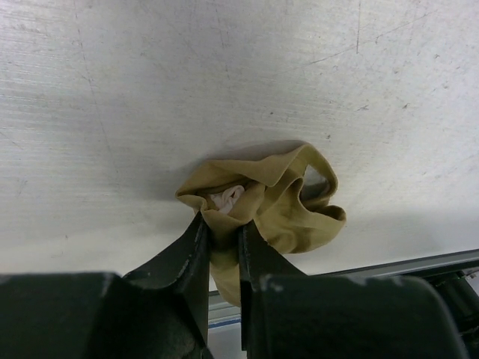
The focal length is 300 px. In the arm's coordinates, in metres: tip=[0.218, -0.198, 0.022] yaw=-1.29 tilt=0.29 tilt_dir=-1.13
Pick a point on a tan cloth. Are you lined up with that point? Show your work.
Tan cloth: pixel (295, 226)
Going straight down, the gripper lands at: (228, 216)
Offset right in the image: about 0.041 m
Offset up in the image: about -0.026 m
Image right, in the arm's axes = (cos(yaw), sin(yaw)) = (cos(-1.29), sin(-1.29)) = (0.277, -0.961)
Image up, in the arm's axes = (-sin(yaw), cos(yaw)) = (0.961, 0.277)
Move = offset right * image right + offset up * image up = 0.041 * (0.277, -0.961) + (-0.026) * (0.961, 0.277) = (-0.014, -0.047) m
New position = tip + move = (0.218, -0.198) + (-0.014, -0.047) = (0.204, -0.245) m
Distance to move = sqrt((-0.014)^2 + (-0.047)^2) = 0.049 m
Lined up (within 0.02 m)? 0.049 >= 0.02, so no
